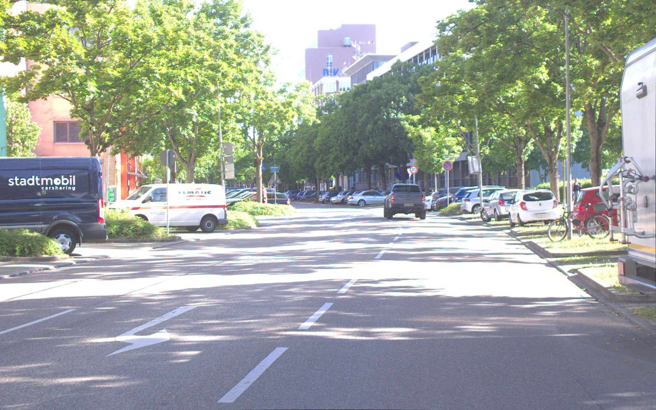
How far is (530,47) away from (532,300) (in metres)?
24.9

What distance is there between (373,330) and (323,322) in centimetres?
94

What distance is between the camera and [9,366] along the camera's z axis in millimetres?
10721

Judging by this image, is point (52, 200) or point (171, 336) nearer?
point (171, 336)

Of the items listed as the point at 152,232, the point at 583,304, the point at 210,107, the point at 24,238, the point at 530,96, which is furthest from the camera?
the point at 210,107

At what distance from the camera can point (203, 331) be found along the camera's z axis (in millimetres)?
13024

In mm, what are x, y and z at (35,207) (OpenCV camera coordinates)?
(-7154, 170, 28806)

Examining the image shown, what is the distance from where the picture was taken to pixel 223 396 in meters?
8.60

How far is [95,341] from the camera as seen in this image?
40.5ft

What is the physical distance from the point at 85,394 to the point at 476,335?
4970 millimetres

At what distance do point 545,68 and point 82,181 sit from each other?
15.5 m

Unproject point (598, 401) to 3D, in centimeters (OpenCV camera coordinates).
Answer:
(199, 146, 856)

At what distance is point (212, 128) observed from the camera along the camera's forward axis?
183ft

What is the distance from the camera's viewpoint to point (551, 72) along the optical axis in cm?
3648

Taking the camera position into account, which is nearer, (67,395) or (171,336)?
(67,395)

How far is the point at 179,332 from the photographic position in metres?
12.9

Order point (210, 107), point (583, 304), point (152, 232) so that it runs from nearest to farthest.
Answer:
point (583, 304)
point (152, 232)
point (210, 107)

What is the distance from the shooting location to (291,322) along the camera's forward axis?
1351 centimetres

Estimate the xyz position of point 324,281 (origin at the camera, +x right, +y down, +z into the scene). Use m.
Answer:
(-0.03, 1.36, 19.89)

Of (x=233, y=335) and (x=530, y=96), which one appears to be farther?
(x=530, y=96)

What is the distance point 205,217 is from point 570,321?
34174 mm

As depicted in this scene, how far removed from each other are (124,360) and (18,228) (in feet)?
58.4

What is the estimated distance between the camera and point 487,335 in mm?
12424
